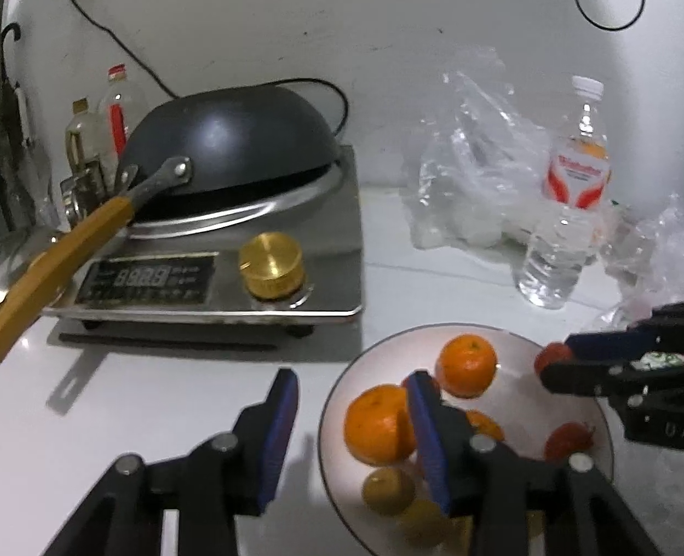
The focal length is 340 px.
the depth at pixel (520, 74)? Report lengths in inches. That's 18.1in.
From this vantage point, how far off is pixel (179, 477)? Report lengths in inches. Around 2.6in.
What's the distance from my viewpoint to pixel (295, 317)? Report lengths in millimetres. I'd say 199mm.
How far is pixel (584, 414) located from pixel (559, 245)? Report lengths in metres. ~0.159m
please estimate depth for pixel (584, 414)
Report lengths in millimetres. Somewhere near 161mm.
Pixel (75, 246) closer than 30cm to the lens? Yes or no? Yes.
